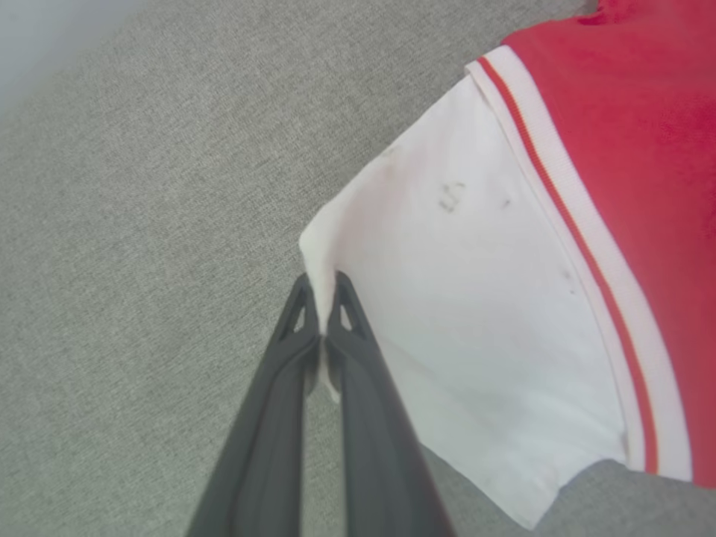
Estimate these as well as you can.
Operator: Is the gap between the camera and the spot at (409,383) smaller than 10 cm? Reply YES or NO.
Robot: NO.
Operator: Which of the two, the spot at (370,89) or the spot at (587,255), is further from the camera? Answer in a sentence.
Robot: The spot at (370,89) is more distant.
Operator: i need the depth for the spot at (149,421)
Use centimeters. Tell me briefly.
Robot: 15.4 cm.
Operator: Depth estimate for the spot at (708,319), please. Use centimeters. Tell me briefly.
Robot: 12.5 cm.
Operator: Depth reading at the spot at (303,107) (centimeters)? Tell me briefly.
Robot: Estimated at 16.5 cm.
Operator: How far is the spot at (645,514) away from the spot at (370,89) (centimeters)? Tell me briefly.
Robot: ~20.3 cm
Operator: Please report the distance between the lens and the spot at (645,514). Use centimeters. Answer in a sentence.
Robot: I'd say 13.7 cm.
